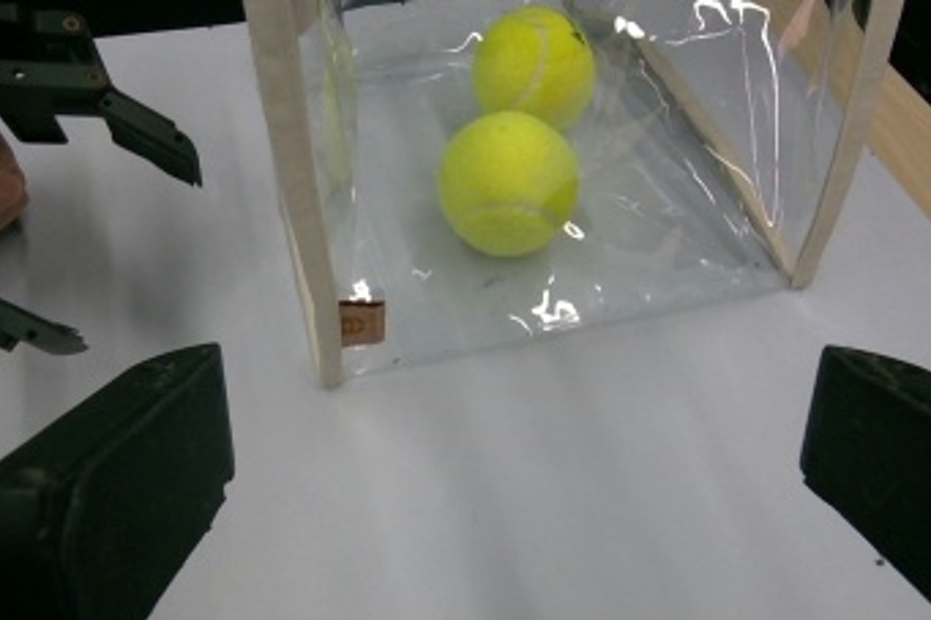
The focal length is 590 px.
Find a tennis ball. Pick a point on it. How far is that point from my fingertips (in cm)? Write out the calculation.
Where the fingertips would meet: pixel (512, 372), depth: about 11.2 cm
Tennis ball: pixel (509, 170), depth: about 25.7 cm
Ahead = object depth - fingertip depth = 25.7 - 11.2 = 14.5 cm
Right of the fingertips: about 1.0 cm
Down from the fingertips: about -7.7 cm
Distance = sqrt(ahead^2 + right^2 + down^2) = sqrt(14.5^2 + 1.0^2 + (-7.7)^2) = 16.4 cm
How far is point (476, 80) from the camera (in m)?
0.32
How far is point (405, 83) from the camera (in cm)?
36.7
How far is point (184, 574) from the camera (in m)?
0.22
